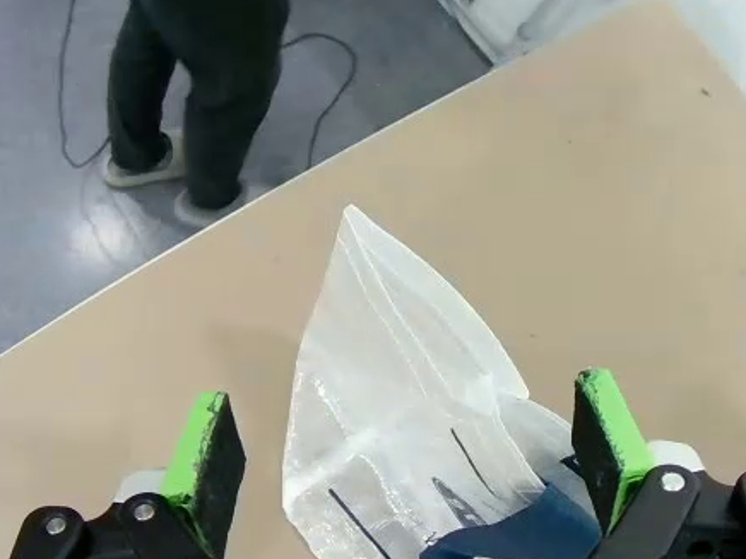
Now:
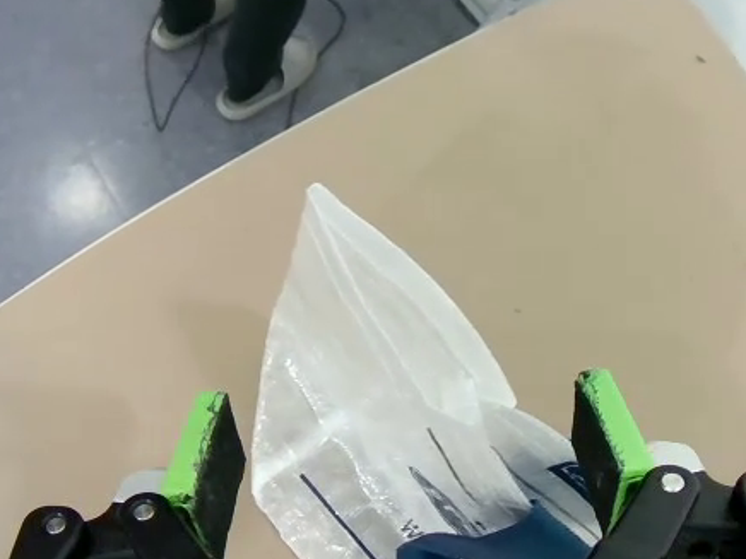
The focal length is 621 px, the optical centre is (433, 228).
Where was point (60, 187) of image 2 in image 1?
[85, 226]
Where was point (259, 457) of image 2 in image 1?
[289, 472]
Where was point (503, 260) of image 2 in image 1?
[520, 287]
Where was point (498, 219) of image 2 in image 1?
[514, 248]
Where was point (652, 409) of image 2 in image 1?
[666, 427]
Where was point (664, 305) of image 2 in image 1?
[675, 327]
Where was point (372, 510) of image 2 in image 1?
[396, 523]
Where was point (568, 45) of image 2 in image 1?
[578, 82]
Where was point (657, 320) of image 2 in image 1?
[669, 342]
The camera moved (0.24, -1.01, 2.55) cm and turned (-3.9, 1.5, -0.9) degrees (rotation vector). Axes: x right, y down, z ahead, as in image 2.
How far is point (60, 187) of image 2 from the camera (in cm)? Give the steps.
Same point in image 1: (85, 226)
Lens distortion: too large to triangulate
Estimated depth ≈ 116.8 cm
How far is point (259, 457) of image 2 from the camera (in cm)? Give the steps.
Same point in image 1: (289, 472)
Lens distortion: too large to triangulate
Estimated depth ≈ 35.5 cm
